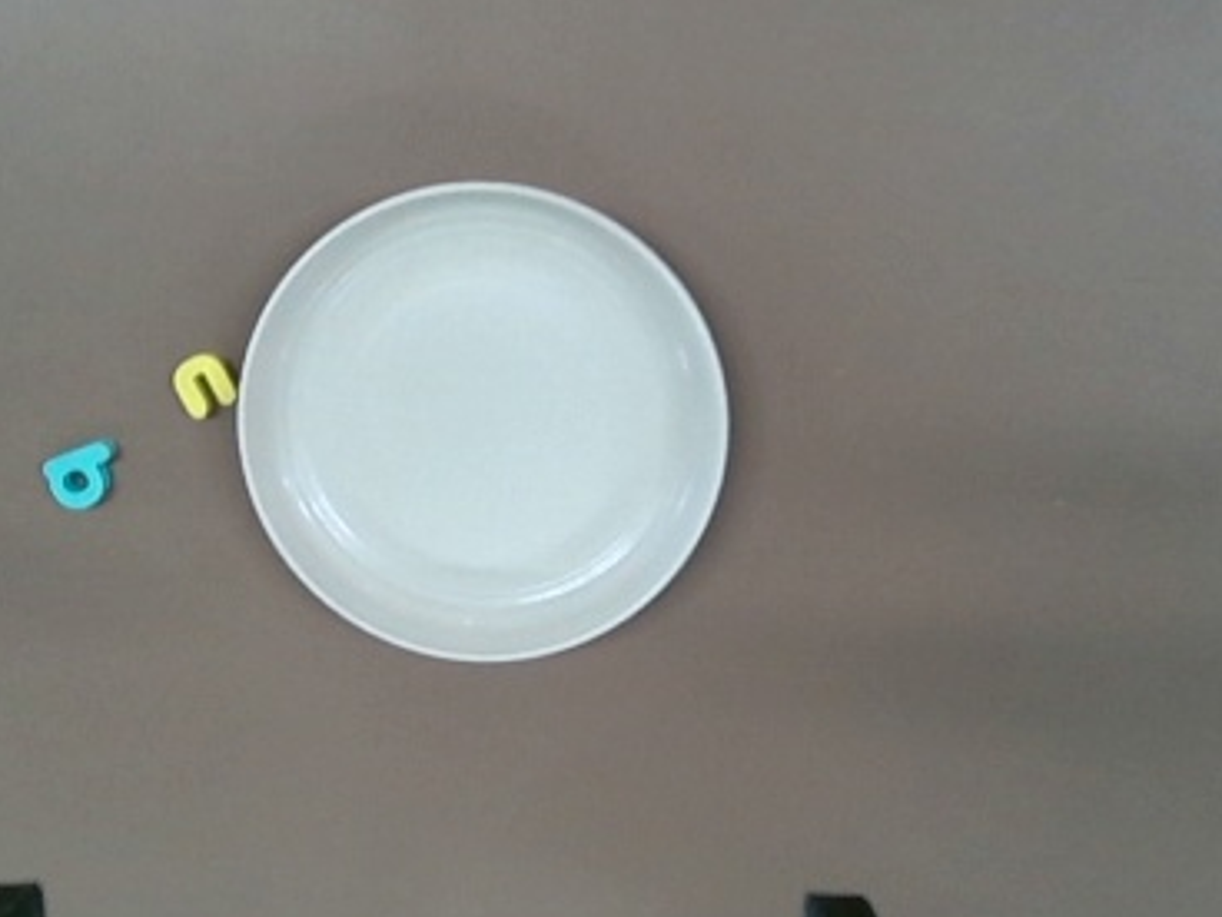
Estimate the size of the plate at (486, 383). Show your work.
Physical size ≈ 19.9 cm
Edges: (240, 421), (725, 421)
Size in the image = 725 − 240 = 485 px
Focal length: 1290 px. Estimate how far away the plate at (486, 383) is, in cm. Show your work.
Distance = focal length × physical size / size in the image = 1290 × 19.9 / 485 = 52.9 cm
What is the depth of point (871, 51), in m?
0.498
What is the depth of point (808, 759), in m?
0.574
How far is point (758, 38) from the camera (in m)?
0.500
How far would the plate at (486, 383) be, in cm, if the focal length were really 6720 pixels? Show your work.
Distance = focal length × physical size / size in the image = 6720 × 19.9 / 485 = 275.7 cm
